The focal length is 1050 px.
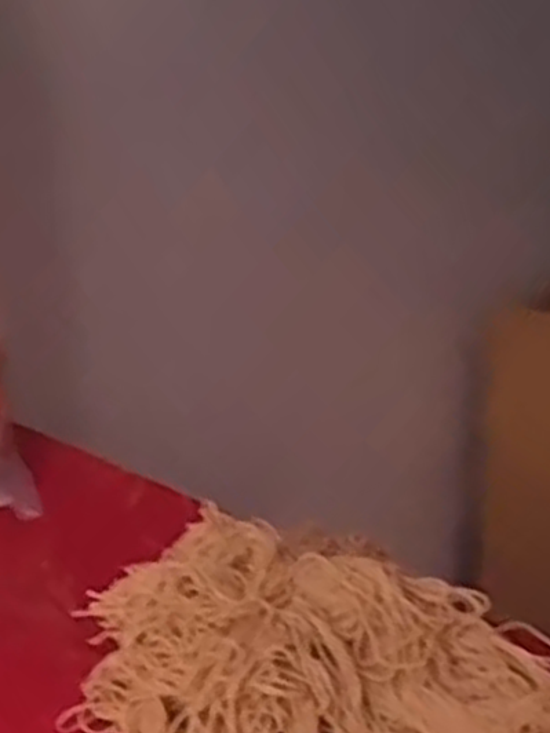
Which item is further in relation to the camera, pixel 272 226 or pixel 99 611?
pixel 272 226

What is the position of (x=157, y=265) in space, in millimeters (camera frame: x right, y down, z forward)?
(-185, -157, 1682)

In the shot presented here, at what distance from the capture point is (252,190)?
59.66 inches

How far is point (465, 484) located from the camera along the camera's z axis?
67.58 inches

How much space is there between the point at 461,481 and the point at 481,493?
0.124 feet

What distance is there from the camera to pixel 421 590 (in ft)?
2.032

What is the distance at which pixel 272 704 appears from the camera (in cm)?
52.2

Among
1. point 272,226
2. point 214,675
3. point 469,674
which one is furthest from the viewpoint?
point 272,226

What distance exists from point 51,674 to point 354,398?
1107 millimetres

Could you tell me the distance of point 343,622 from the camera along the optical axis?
1.921 feet

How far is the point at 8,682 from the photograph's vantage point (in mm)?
642

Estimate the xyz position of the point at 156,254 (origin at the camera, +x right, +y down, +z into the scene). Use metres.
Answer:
(-0.184, -0.171, 1.657)

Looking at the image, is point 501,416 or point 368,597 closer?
point 368,597

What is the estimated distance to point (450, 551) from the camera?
1.815 metres

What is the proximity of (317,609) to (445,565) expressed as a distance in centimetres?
128.7

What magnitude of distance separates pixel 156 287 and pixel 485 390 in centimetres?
53.6

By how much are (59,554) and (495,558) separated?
3.725 ft

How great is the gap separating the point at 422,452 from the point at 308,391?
0.211 m

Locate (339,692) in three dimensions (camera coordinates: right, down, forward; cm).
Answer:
(3.5, 17.1, 54.3)

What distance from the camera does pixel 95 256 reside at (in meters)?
1.681

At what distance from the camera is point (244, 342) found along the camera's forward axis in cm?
175.5

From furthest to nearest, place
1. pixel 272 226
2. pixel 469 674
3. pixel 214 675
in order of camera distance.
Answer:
pixel 272 226 → pixel 469 674 → pixel 214 675
